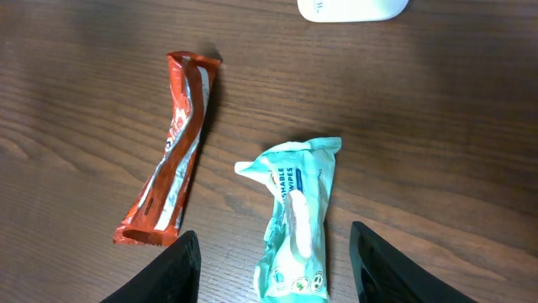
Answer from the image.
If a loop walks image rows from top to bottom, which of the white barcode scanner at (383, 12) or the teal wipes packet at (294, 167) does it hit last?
the teal wipes packet
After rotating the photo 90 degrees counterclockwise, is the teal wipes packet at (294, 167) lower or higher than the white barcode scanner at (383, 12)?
lower
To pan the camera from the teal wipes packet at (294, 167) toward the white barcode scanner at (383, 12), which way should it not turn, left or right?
left
